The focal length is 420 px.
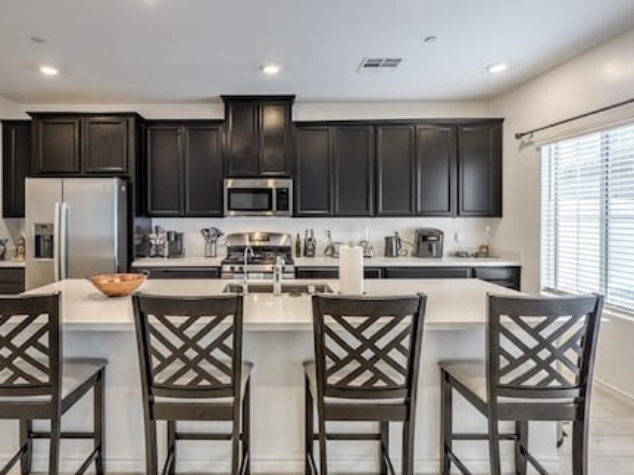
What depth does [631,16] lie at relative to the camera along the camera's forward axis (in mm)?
2980

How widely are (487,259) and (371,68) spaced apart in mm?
2478

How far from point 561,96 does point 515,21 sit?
1.34 metres

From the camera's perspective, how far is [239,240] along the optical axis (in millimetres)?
4862

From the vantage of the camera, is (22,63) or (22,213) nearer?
(22,63)

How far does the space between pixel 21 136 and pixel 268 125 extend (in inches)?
107

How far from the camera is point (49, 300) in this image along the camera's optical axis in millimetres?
1600

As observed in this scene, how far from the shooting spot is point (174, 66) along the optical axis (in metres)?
3.45

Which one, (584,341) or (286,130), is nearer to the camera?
(584,341)

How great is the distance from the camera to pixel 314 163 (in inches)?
186

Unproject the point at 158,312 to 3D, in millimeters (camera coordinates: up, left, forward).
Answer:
(-299, 641, 1631)

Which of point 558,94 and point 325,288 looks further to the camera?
point 558,94

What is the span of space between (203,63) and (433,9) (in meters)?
1.84

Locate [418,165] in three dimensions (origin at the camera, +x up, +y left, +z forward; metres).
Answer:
(0.81, -1.10, 4.83)

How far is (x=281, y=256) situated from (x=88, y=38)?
281 cm

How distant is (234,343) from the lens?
171 centimetres

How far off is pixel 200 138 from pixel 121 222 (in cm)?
127

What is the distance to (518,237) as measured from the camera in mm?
4733

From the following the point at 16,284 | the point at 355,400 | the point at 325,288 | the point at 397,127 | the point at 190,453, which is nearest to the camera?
the point at 355,400

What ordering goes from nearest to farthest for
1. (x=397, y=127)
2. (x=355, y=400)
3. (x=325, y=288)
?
(x=355, y=400) < (x=325, y=288) < (x=397, y=127)

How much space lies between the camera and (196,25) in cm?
269

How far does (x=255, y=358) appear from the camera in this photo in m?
2.29

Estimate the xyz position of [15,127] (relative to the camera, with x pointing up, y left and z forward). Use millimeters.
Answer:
(1208, 3311, 4185)
